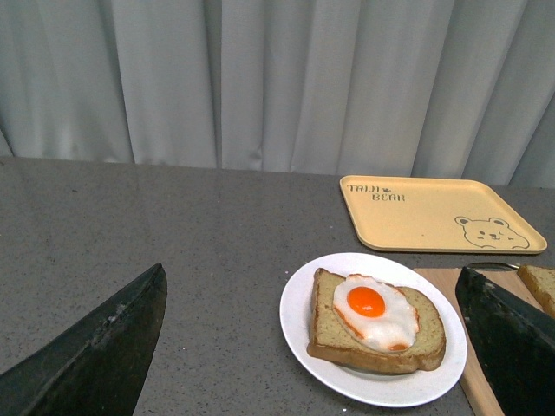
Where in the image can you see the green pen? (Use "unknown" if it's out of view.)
unknown

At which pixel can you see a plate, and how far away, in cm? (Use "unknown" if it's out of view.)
(x=299, y=321), 38.2 centimeters

